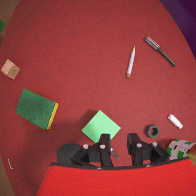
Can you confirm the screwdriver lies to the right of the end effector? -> Yes
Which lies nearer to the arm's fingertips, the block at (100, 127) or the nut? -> Between the block at (100, 127) and the nut, my fingertips are closest to the block.
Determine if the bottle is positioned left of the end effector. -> No
